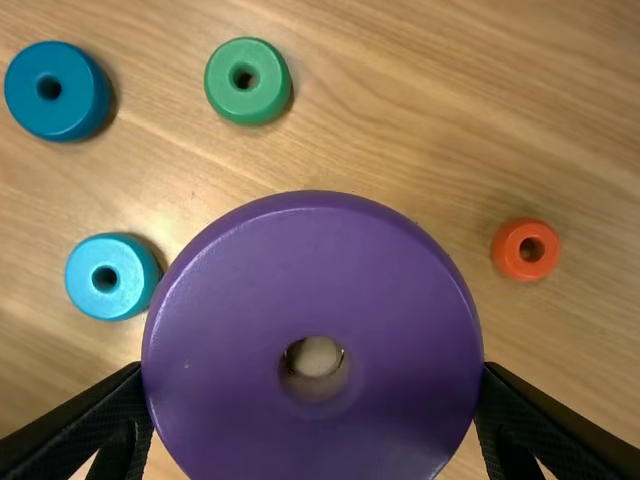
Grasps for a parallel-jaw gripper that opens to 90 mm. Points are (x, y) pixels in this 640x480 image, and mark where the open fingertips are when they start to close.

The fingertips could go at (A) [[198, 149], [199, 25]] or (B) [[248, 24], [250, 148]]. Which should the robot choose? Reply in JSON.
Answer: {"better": "B", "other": "slips"}

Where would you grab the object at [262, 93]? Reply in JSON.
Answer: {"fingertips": [[199, 113], [300, 60]]}

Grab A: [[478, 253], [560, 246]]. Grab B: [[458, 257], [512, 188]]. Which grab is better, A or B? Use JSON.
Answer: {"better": "A", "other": "misses"}

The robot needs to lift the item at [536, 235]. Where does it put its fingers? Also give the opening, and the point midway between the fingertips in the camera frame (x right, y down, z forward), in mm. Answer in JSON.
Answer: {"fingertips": [[512, 292], [526, 203]], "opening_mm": 63, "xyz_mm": [145, 5, 272]}

